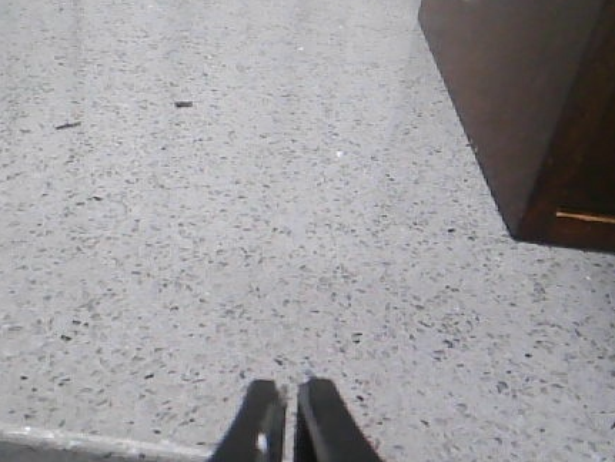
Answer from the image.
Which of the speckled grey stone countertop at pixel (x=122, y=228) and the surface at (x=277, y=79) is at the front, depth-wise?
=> The speckled grey stone countertop at pixel (x=122, y=228).
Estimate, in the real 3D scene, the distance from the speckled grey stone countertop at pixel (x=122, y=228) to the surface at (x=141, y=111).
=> 8.7 cm.
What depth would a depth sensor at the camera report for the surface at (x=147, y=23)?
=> 38.9 cm.
